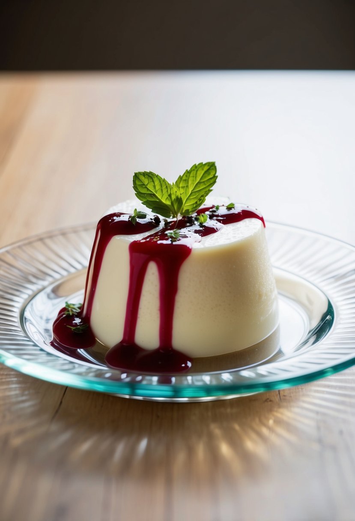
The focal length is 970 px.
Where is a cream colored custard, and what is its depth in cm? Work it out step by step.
Pixel: (201, 295)
Endpoints: (84, 308), (275, 286)
Span in pixels = √((275 − 84)² + (308 − 286)²) = 192 px
True span ≈ 7.3 cm
Depth = focal length × true span / span in pixels = 970 × 7.3 / 192 = 36.9 cm
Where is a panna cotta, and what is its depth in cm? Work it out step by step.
Pixel: (174, 279)
Endpoints: (64, 351), (263, 218)
Span in pixels = √((263 − 64)² + (351 − 218)²) = 239 px
True span ≈ 9.1 cm
Depth = focal length × true span / span in pixels = 970 × 9.1 / 239 = 36.9 cm
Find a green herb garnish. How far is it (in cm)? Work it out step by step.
Pixel: (177, 190)
Endpoints: (137, 197), (215, 181)
Span in pixels = √((215 − 137)² + (197 − 181)²) = 80 px
True span ≈ 3.1 cm
Depth = focal length × true span / span in pixels = 970 × 3.1 / 80 = 37.6 cm
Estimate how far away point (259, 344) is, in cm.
37.3
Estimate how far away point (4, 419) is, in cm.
32.3
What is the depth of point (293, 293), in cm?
40.7
